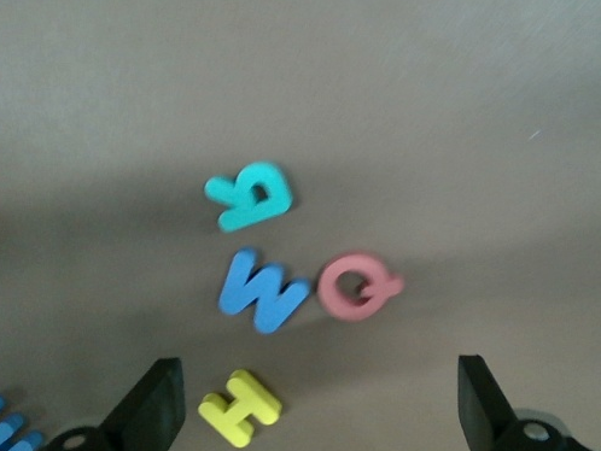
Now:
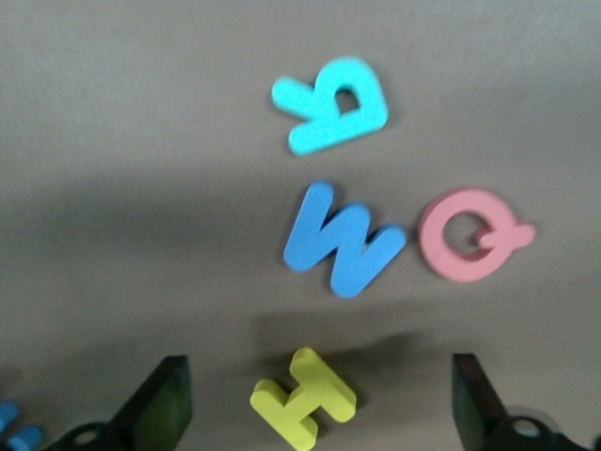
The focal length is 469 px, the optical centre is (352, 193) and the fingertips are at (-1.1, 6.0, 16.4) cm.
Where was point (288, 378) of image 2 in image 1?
[227, 392]
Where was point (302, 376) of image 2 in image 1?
[237, 391]
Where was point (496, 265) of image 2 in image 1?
[376, 309]
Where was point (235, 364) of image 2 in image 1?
[188, 383]
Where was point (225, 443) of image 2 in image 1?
[182, 442]
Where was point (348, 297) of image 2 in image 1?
[268, 332]
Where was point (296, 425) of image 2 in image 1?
[234, 427]
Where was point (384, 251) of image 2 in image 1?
[292, 299]
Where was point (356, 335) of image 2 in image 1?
[277, 360]
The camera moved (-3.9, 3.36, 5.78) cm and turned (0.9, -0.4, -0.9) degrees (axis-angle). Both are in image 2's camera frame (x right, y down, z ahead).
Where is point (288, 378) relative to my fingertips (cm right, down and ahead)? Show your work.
Same point in image 1: (227, 392)
Lens distortion: small
Without the rotation = (227, 392) rotated by (-0.9, 0.4, 0.9) degrees = (226, 398)
Parallax in x = 226 - 288 = -62 px
Pixels from centre = 226 - 352 = -126 px
Depth = (focal length * move right - pixels from centre * move ahead) / parallax = (469 * (-3.9) - (-126) * 5.78) / (-62) = (-1829.1 - (-728.28)) / (-62) = -1100.82 / (-62) = 17.8 cm
Right of the camera = (x - centre x) * depth / focal length = (288 - 352) * 17.8 / 469 = -2.4 cm
Down from the camera = (y - centre y) * depth / focal length = (378 - 193) * 17.8 / 469 = 7.0 cm
Offset = (right, down, depth) - fingertips = (-2.4, 7.0, 17.8) - (-1.1, 6.0, 16.4) = (-1.3, 1.0, 1.4) cm
Between the fingers? maybe
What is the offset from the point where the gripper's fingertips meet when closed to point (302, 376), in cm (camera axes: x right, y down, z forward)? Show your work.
Same point in image 1: (237, 391)
Lens distortion: small
Without the rotation = (237, 391) rotated by (-0.9, 0.4, 0.9) degrees = (237, 398)
Parallax in x = 237 - 302 = -65 px
Pixels from centre = 237 - 352 = -115 px
Depth = (focal length * move right - pixels from centre * move ahead) / parallax = (469 * (-3.9) - (-115) * 5.78) / (-65) = (-1829.1 - (-664.7)) / (-65) = -1164.4 / (-65) = 17.9 cm
Right of the camera = (x - centre x) * depth / focal length = (302 - 352) * 17.9 / 469 = -1.9 cm
Down from the camera = (y - centre y) * depth / focal length = (376 - 193) * 17.9 / 469 = 7.0 cm
Offset = (right, down, depth) - fingertips = (-1.9, 7.0, 17.9) - (-1.1, 6.0, 16.4) = (-0.8, 1.0, 1.5) cm
Between the fingers? maybe
